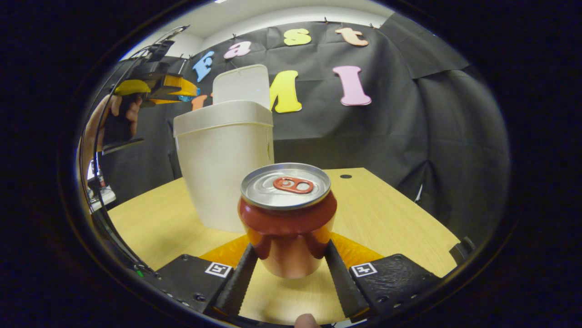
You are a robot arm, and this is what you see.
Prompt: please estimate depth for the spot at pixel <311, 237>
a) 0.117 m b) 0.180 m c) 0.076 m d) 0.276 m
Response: c

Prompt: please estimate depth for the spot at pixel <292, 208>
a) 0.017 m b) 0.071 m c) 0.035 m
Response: b

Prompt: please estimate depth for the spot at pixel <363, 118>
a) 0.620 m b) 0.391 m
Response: a

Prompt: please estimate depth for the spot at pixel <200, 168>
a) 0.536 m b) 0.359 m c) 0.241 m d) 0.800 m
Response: c

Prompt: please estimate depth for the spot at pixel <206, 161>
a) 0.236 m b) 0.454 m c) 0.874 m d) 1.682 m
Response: a

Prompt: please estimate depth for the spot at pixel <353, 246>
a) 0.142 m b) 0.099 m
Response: b

